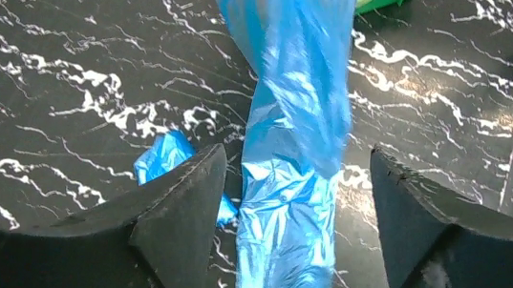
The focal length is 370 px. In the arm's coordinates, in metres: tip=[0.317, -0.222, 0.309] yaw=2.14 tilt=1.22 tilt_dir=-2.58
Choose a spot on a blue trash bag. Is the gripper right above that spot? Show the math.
Blue trash bag: at (170, 150)
Spot straight below the gripper: (292, 210)
Offset right in the image ~ -0.135 m
Offset up in the image ~ 0.062 m
Image right, in the arm's axes = (cos(yaw), sin(yaw)) = (cos(2.14), sin(2.14)) = (-0.539, 0.842)
Image up, in the arm's axes = (-sin(yaw), cos(yaw)) = (-0.842, -0.539)
Move = offset right * image right + offset up * image up = -0.135 * (-0.539, 0.842) + 0.062 * (-0.842, -0.539) = (0.021, -0.147) m
Goal = tip + move = (0.317, -0.222) + (0.021, -0.147) = (0.338, -0.369) m
Length of the move = sqrt(0.021**2 + (-0.147)**2) = 0.148 m
Lined up (within 0.02 m)? 0.148 >= 0.02, so no
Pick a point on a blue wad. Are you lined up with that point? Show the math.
Blue wad: at (295, 159)
Spot straight below the gripper: (292, 210)
Offset right in the image ~ 0.003 m
Offset up in the image ~ 0.051 m
Image right, in the arm's axes = (cos(yaw), sin(yaw)) = (cos(2.14), sin(2.14)) = (-0.539, 0.842)
Image up, in the arm's axes = (-sin(yaw), cos(yaw)) = (-0.842, -0.539)
Move = offset right * image right + offset up * image up = 0.003 * (-0.539, 0.842) + 0.051 * (-0.842, -0.539) = (-0.045, -0.025) m
Goal = tip + move = (0.317, -0.222) + (-0.045, -0.025) = (0.272, -0.247) m
Length of the move = sqrt((-0.045)**2 + (-0.025)**2) = 0.051 m
Lined up (within 0.02 m)? 0.051 >= 0.02, so no
